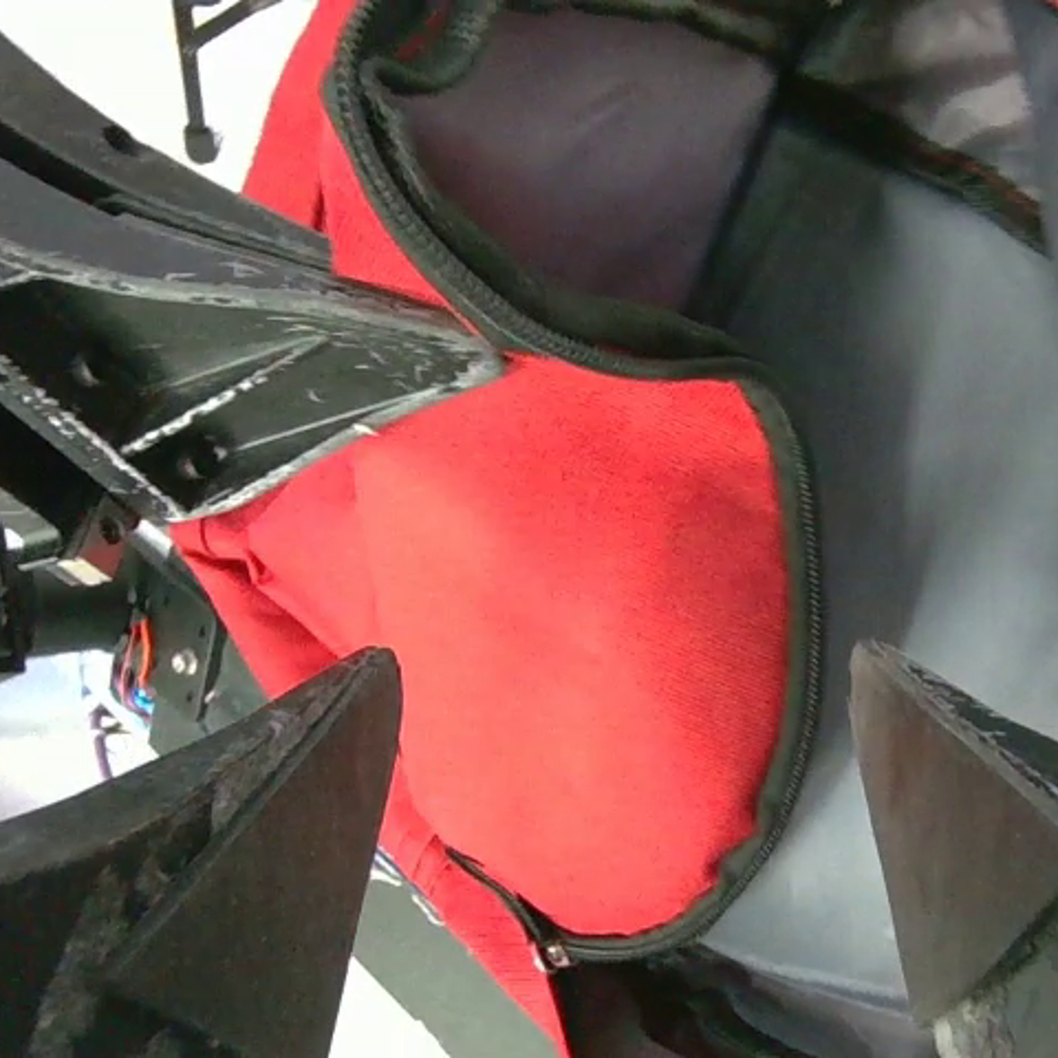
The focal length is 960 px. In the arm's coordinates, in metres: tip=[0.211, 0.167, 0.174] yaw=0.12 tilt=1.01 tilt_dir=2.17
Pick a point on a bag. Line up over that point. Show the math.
Bag: at (913, 402)
Spot straight below the gripper: (925, 598)
Error right in the picture ≈ -0.004 m
Error up in the picture ≈ 0.054 m
Picture right, in the arm's axes = (cos(yaw), sin(yaw)) = (cos(0.12), sin(0.12)) = (0.993, 0.120)
Picture up, in the arm's axes = (-sin(yaw), cos(yaw)) = (-0.120, 0.993)
Move = error right × picture right + error up × picture up = -0.004 × (0.993, 0.120) + 0.054 × (-0.120, 0.993) = (-0.010, 0.053) m
Goal = tip + move = (0.211, 0.167) + (-0.010, 0.053) = (0.201, 0.220) m
Distance to move = √((-0.010)² + 0.053²) = 0.054 m
Lined up already (within 0.02 m)? 0.054 ≥ 0.02, so no
